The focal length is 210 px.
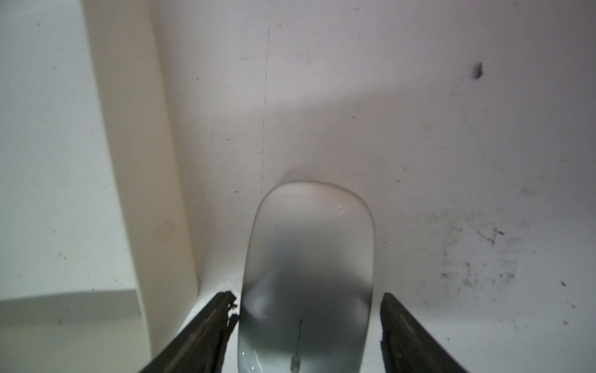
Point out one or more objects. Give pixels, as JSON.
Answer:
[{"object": "silver mouse", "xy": [309, 245]}]

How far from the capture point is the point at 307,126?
10.1 cm

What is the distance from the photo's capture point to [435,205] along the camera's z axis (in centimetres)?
9.9

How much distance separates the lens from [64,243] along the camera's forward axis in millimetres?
117

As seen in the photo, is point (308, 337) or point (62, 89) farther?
point (62, 89)

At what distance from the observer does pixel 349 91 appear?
0.321ft

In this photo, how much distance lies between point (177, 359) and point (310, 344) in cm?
4.5

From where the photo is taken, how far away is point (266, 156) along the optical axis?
104mm

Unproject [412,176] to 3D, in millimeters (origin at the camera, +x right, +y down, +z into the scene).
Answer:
(53, -4, 99)

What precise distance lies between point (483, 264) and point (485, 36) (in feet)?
0.315

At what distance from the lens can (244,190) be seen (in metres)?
0.106

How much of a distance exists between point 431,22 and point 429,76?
0.071ft

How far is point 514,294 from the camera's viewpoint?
0.099 m

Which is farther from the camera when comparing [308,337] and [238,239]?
[238,239]

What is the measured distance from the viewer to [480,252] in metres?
0.099

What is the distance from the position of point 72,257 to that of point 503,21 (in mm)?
241

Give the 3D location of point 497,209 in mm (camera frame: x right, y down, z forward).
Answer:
(91, 10, 97)
